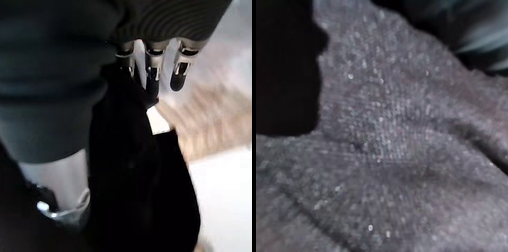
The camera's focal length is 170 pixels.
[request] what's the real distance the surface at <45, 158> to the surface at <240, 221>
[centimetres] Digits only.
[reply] 86
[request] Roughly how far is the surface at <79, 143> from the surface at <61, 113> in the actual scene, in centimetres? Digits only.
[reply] 2
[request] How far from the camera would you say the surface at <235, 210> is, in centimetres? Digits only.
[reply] 66
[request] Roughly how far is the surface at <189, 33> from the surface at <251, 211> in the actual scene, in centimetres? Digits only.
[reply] 79
